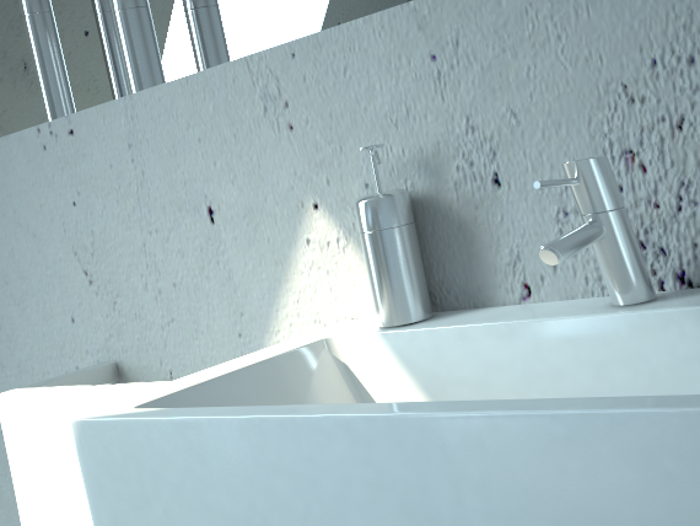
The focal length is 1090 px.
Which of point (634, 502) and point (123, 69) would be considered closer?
point (634, 502)

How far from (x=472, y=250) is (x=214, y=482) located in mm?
418

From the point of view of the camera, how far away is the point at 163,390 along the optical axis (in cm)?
106

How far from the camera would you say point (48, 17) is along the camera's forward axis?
165 cm

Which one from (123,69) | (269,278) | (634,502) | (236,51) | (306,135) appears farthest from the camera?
(123,69)

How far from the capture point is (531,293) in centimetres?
112

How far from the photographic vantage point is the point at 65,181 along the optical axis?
1.60 metres

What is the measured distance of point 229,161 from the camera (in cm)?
138

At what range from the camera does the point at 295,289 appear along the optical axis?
4.41 ft

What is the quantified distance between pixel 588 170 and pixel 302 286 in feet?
1.59

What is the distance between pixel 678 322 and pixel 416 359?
30 cm

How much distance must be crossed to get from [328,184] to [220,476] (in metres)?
0.49

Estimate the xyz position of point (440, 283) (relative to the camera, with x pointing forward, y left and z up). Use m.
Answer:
(1.20, -0.10, -0.02)

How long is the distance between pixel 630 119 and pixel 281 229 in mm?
481

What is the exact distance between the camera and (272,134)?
1.32 m

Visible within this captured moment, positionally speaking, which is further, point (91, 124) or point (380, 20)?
point (91, 124)

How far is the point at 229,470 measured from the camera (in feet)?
2.83

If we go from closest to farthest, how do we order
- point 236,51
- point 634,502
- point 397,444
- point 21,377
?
point 634,502 → point 397,444 → point 236,51 → point 21,377

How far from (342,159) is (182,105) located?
0.27m

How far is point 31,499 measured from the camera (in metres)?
1.44

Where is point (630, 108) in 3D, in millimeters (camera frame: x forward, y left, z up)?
(1016, -262, 144)

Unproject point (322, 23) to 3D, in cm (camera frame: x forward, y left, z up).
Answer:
(139, 3, 30)
